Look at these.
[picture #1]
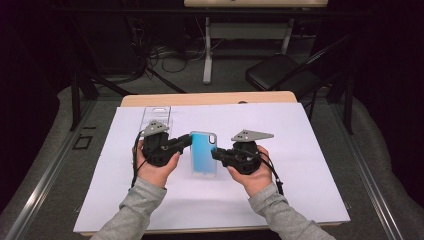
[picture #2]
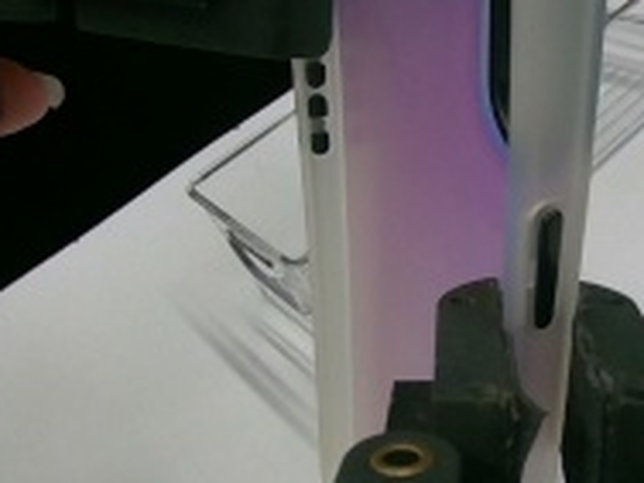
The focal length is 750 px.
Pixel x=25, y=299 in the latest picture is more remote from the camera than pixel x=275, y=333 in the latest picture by 10.4 centimeters.
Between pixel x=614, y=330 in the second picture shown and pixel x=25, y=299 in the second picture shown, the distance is 44.0 centimeters.
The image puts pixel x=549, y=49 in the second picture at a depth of 7.7 centimeters.
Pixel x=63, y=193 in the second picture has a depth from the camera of 92.8 centimeters.
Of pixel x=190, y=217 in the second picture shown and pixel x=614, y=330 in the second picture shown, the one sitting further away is pixel x=190, y=217 in the second picture shown.
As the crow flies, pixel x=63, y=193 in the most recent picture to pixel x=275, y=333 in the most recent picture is 62.5 centimeters.
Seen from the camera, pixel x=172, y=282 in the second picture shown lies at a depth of 43.4 centimeters.
